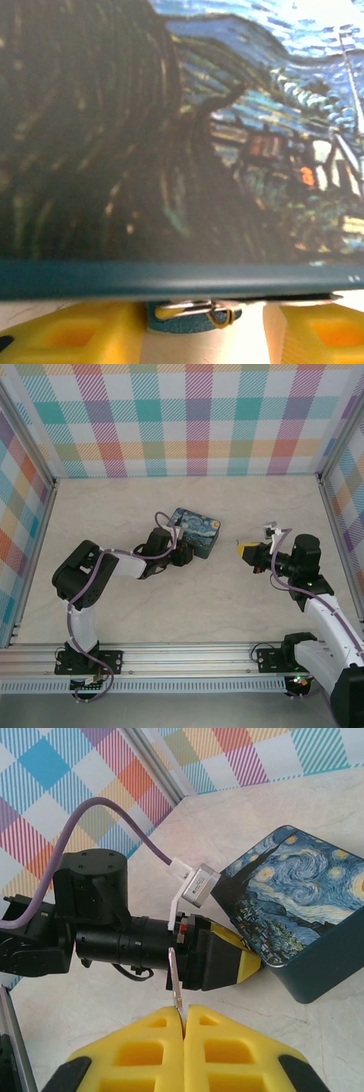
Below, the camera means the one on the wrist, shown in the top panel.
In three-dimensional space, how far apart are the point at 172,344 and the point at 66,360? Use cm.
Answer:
4.8 cm.
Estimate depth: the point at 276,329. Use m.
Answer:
0.078 m.
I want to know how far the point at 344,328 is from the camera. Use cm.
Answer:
6.7 cm.
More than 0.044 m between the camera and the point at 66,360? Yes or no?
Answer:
Yes.
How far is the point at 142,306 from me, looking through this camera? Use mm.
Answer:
87 mm.
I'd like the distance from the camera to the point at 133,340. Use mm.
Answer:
79 mm.
